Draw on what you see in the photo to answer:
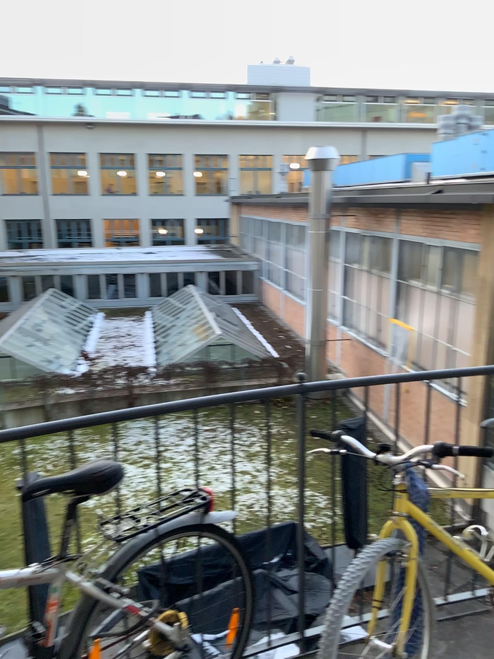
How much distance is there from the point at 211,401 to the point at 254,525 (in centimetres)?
49

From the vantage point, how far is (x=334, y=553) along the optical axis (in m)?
1.98

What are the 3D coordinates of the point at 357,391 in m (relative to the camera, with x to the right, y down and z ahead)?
(0.40, 0.24, 1.93)

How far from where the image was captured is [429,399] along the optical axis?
2.01 meters

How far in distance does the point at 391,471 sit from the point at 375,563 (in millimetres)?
293

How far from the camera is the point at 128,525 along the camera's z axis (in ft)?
5.27

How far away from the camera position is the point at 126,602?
5.05 ft

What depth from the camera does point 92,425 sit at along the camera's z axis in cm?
160

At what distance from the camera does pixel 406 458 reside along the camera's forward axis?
168 centimetres

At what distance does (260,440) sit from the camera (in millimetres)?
1839

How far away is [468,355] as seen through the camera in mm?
2016

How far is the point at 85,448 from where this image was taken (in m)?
1.60

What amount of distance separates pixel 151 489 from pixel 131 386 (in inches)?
12.8

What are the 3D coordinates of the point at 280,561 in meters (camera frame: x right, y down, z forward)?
(0.12, 0.85, 1.94)

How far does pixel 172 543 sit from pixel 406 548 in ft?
2.51

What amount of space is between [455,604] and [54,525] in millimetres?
1638

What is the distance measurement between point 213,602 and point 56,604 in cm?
54

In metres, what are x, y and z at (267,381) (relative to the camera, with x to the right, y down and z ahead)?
(0.07, 0.20, 1.82)
